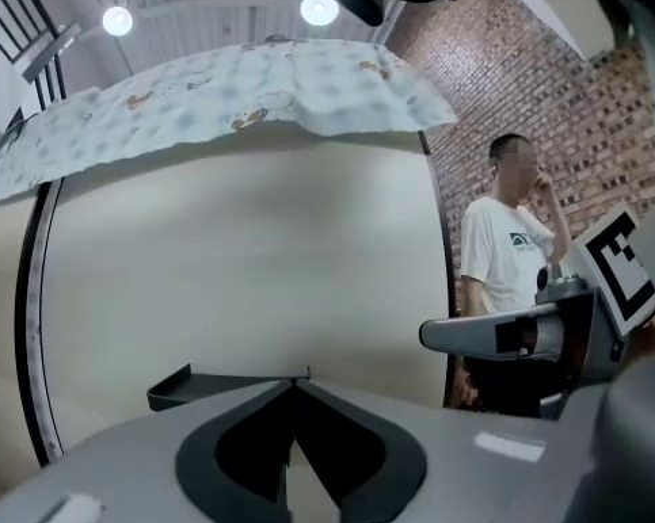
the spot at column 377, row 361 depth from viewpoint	27.0 centimeters
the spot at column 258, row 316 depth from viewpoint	26.1 centimeters
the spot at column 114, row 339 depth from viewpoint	21.7 centimeters
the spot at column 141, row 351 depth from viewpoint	22.2 centimeters
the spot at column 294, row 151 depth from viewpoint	32.5 centimeters
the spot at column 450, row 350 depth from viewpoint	13.6 centimeters
